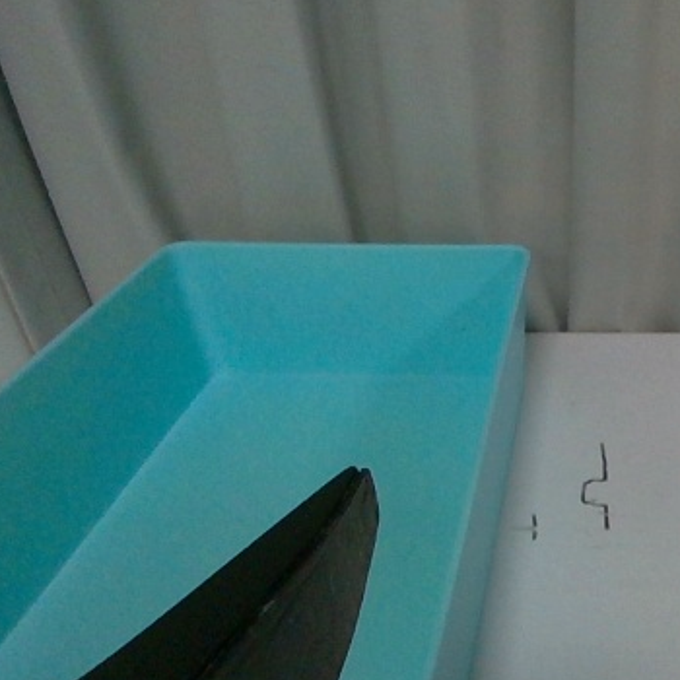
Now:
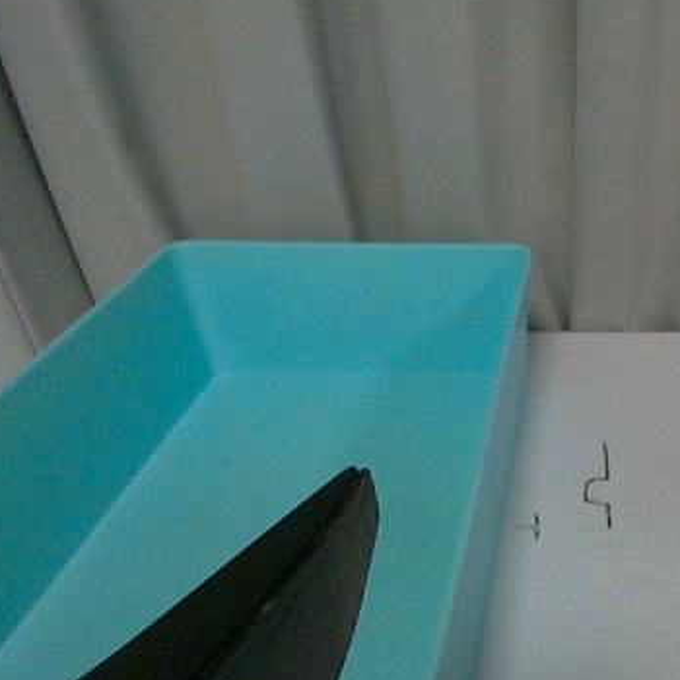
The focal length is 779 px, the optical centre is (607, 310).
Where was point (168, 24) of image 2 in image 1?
[165, 25]
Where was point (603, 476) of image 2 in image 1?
[600, 477]
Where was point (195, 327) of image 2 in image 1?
[193, 328]
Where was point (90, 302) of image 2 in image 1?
[87, 303]
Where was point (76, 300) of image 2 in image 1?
[74, 300]
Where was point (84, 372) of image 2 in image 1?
[81, 373]
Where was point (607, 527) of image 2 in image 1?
[604, 528]
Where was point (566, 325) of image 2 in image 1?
[564, 326]
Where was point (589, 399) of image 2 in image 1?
[588, 399]
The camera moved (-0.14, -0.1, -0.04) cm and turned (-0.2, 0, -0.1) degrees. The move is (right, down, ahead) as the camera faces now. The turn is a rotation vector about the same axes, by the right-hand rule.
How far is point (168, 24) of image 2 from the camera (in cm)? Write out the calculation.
Match in image 1: (165, 25)
Lens distortion: small
Corrected for the turn = (165, 25) rotated by (0.2, 0, 0.1) degrees = (165, 21)
Disparity in x = 165 - 168 = -3 px, too small to triangulate
Estimated depth ≈ 46.5 cm
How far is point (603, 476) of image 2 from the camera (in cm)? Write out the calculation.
Match in image 1: (600, 477)
Lens distortion: small
Corrected for the turn = (600, 477) rotated by (0.2, 0, 0.1) degrees = (600, 474)
Disparity in x = 600 - 603 = -3 px, too small to triangulate
Estimated depth ≈ 46.8 cm
